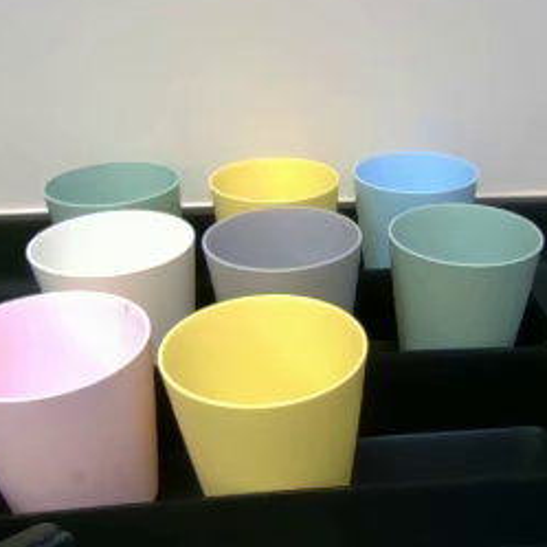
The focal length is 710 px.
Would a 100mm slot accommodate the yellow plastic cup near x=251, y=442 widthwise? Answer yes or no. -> Yes
